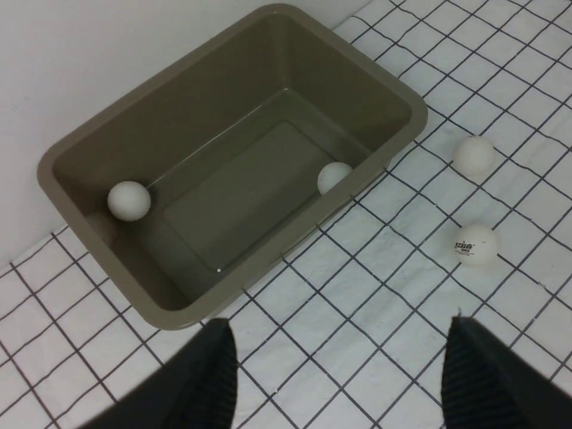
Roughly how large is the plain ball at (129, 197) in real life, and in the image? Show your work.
Real size ≈ 4.0 cm
Edge pixels: (129, 181), (129, 221)
Apparent size = 221 − 181 = 40 px
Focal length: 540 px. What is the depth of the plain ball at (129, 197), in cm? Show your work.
Depth = focal length × real size / apparent size = 540 × 4.0 / 40 = 54.0 cm
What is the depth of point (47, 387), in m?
0.480
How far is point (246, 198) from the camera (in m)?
0.561
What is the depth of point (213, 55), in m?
0.537
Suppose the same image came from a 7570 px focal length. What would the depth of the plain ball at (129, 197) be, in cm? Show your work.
Depth = focal length × real size / apparent size = 7570 × 4.0 / 40 = 757.0 cm
